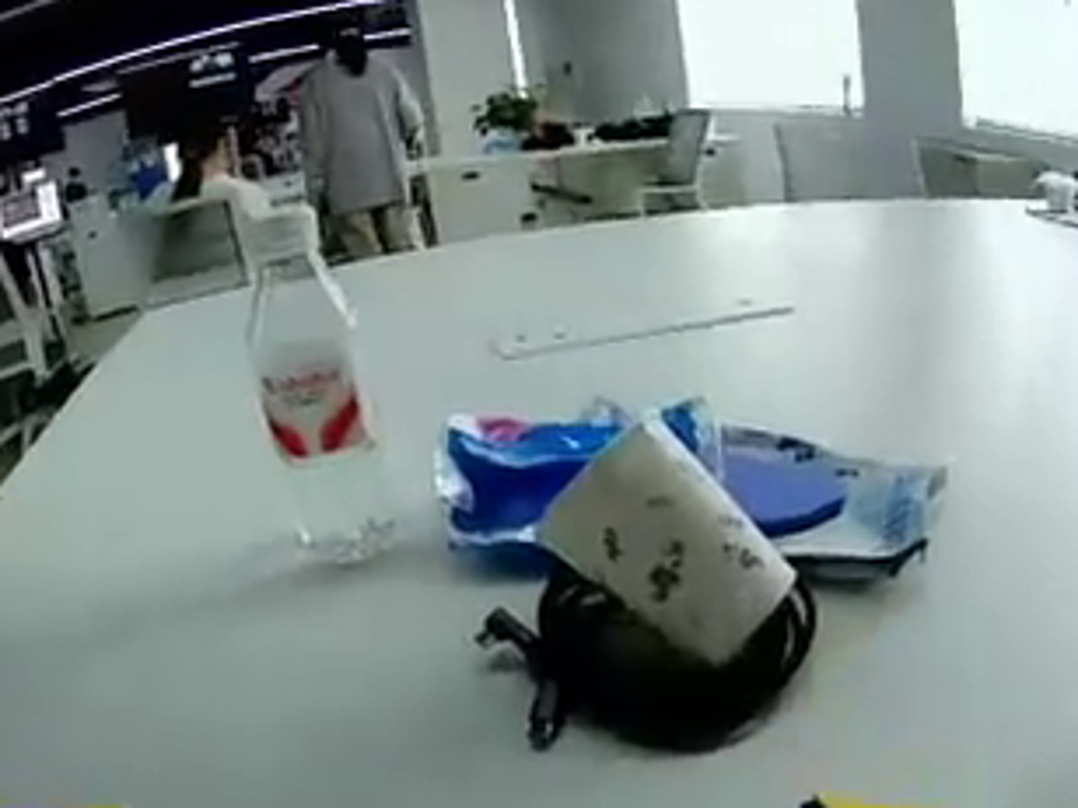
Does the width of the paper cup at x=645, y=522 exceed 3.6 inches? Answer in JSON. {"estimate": false}
